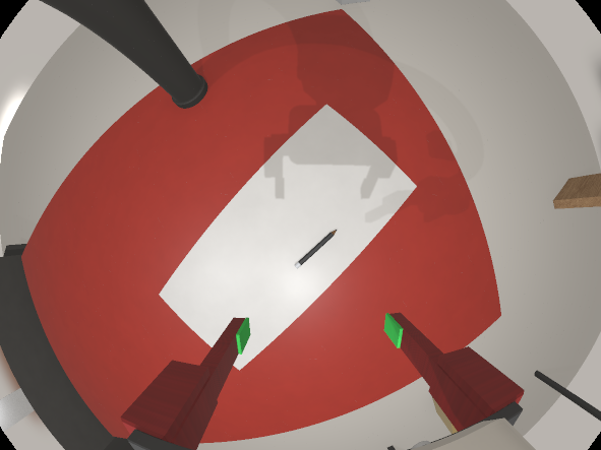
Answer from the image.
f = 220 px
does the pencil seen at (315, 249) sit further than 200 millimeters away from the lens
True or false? True.
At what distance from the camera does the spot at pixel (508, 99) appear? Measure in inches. The depth is 40.8 inches.
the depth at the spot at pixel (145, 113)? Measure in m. 0.430 meters or so.
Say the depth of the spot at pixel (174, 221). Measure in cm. Roughly 42.6 centimeters.
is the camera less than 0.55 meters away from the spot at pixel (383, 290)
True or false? True.
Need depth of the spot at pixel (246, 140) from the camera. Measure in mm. It's roughly 424 millimeters from the lens.
